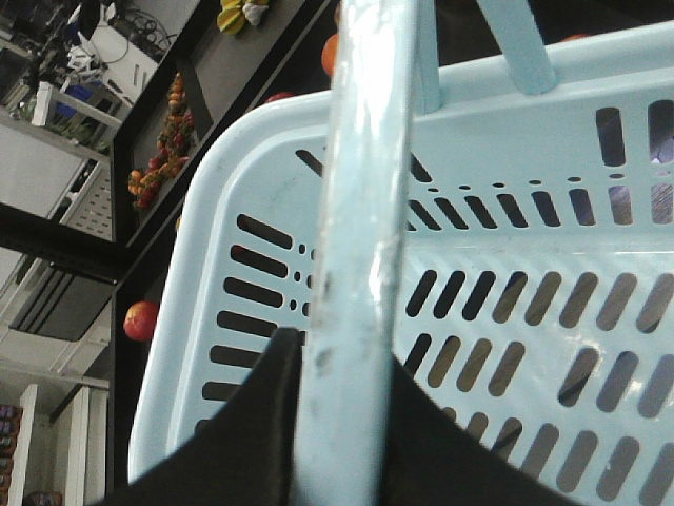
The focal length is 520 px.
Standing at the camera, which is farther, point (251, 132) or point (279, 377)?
point (251, 132)

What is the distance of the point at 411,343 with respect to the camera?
0.32 meters

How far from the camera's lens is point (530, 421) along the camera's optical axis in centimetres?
27.2

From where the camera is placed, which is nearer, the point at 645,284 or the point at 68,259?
the point at 645,284

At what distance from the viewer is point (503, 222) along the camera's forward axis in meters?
0.29

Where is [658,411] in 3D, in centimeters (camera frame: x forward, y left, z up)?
(24.3, -15.4, -8.4)

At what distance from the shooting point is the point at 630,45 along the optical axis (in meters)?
0.16

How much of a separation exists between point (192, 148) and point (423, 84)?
1.41m

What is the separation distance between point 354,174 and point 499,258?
240 mm

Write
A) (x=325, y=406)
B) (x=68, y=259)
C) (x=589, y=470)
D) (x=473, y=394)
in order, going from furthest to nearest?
(x=68, y=259), (x=473, y=394), (x=589, y=470), (x=325, y=406)

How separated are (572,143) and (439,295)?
139 millimetres

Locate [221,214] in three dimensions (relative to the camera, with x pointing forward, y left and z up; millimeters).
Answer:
(249, 50, 7)

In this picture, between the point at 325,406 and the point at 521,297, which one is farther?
the point at 521,297

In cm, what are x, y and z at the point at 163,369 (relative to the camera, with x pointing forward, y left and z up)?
(23.3, 7.2, -6.2)

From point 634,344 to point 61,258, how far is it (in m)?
1.30

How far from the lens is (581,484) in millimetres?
251

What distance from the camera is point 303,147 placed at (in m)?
0.24

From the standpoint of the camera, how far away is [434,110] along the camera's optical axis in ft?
0.66

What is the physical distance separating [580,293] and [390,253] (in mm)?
233

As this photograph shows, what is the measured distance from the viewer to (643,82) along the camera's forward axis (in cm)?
16.7

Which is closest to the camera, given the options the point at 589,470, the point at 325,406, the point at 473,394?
the point at 325,406

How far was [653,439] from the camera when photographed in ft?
0.79

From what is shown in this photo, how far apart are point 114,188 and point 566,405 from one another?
1688 mm
